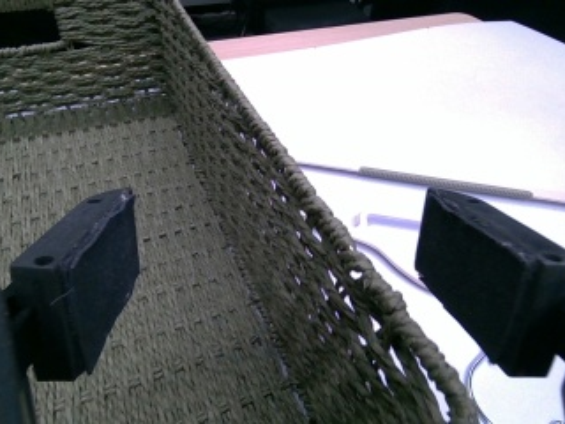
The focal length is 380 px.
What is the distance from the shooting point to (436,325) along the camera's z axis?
0.26 m

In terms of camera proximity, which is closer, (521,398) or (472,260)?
(472,260)

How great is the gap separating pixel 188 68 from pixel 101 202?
0.22 meters

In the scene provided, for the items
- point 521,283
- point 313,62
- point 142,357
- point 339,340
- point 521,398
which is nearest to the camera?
point 521,283

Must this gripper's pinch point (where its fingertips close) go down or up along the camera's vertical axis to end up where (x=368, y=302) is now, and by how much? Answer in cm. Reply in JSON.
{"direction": "down", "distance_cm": 2.4}

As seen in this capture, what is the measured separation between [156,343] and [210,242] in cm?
8.0

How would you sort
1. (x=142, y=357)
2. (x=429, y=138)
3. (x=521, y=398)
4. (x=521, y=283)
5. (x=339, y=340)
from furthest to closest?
(x=429, y=138) > (x=521, y=398) > (x=142, y=357) > (x=339, y=340) > (x=521, y=283)

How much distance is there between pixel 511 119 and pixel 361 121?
7.08 inches

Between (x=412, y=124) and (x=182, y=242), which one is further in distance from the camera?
(x=412, y=124)

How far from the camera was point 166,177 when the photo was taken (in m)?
0.31

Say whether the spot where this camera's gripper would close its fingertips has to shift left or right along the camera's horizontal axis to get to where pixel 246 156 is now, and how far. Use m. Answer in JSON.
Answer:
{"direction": "left", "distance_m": 0.021}

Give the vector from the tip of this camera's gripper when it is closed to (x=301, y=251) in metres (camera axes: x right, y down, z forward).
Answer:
(0.007, 0.010, 0.054)

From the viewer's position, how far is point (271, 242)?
199mm

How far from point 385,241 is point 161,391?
0.19 metres

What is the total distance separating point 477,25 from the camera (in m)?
0.66

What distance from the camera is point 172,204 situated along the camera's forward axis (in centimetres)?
29.4

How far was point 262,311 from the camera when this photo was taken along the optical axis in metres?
0.24

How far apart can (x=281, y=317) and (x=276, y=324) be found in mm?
16

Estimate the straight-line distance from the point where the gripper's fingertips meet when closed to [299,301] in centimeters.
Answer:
7.8

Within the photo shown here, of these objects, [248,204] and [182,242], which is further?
[182,242]

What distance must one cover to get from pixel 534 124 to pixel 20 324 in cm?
52.3

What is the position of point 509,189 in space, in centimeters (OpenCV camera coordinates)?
(20.4, -2.0, 36.1)

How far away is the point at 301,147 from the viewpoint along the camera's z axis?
0.38 metres

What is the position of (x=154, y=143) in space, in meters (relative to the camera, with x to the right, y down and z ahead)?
(-0.117, -0.062, 0.342)

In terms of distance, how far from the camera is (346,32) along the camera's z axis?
617mm

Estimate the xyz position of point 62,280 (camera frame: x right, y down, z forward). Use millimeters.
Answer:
(-40, 12, 66)

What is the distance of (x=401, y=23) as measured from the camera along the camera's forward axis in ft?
2.17
